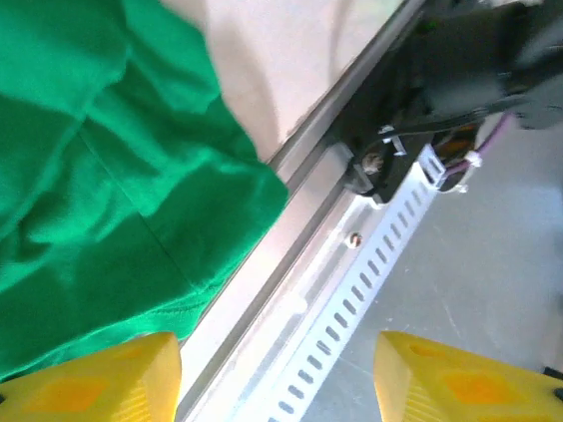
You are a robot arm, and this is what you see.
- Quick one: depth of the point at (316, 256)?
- The point at (316, 256) sits about 24.6 centimetres away.
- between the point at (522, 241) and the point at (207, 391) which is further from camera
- The point at (522, 241) is farther.
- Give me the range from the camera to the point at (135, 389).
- About 6.7 centimetres.
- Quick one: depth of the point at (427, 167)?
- Somewhere near 30.5 centimetres.
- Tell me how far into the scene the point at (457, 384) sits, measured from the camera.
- 7.2 centimetres from the camera.
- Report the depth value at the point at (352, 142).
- It's about 24.0 centimetres away.
